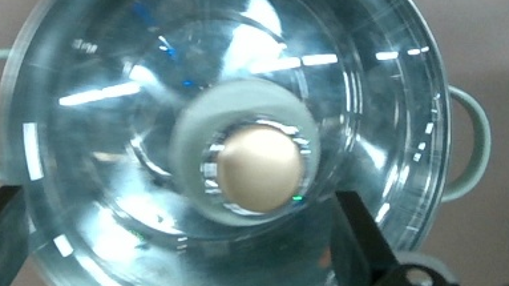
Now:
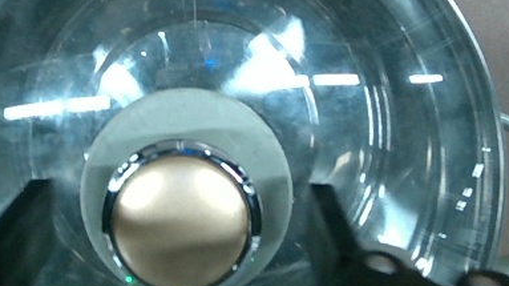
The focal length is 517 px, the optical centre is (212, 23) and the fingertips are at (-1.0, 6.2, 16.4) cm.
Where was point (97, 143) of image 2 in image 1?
[186, 119]
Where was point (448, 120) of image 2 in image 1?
[410, 87]
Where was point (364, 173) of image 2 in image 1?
[345, 127]
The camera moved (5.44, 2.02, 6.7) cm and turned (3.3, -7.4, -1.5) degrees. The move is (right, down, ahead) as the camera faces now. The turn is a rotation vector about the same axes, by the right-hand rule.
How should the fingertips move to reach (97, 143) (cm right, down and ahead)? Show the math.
In image 1: (186, 119)
Lens distortion: small
Corrected for the turn = (186, 119) rotated by (-3.3, 7.4, 1.5) degrees = (250, 151)
Disparity in x = 250 - 97 = 153 px
Pixels from centre = 250 - 212 = 38 px
Depth = (focal length * move right - pixels from centre * move ahead) / disparity = (517 * 5.44 - 38 * 6.7) / 153 = (2812.48 - 254.6) / 153 = 2557.88 / 153 = 16.7 cm
Right of the camera = (x - centre x) * depth / focal length = (97 - 212) * 16.7 / 517 = -3.7 cm
Down from the camera = (y - centre y) * depth / focal length = (143 - 23) * 16.7 / 517 = 3.9 cm
From the fingertips = (right, down, depth) - fingertips = (-3.7, 3.9, 16.7) - (-1.0, 6.2, 16.4) = (-2.7, -2.3, 0.3) cm
If I closed now, would that point be between the fingertips? no
